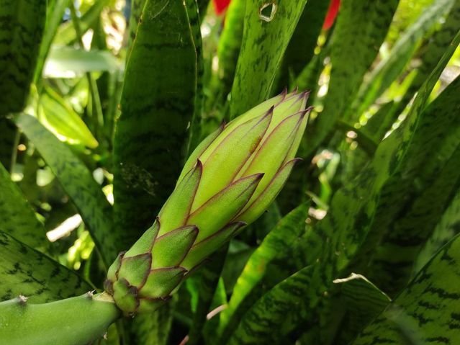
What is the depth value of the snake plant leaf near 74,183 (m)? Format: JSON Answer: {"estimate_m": 0.531}
